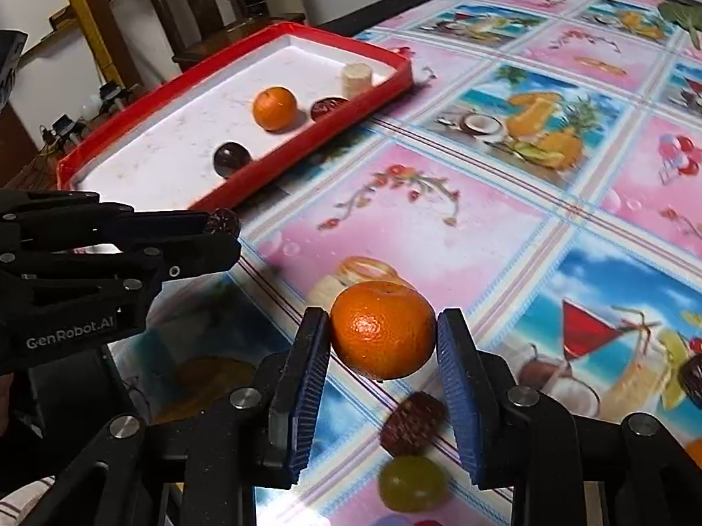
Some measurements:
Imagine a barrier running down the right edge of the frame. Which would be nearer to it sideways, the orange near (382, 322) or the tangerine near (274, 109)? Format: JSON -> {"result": "the orange"}
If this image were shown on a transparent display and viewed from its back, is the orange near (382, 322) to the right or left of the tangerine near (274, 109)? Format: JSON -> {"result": "left"}
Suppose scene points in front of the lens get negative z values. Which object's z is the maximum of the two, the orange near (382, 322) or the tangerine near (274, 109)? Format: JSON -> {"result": "the orange"}
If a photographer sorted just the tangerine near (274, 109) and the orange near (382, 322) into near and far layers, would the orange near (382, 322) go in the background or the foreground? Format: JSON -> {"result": "the foreground"}
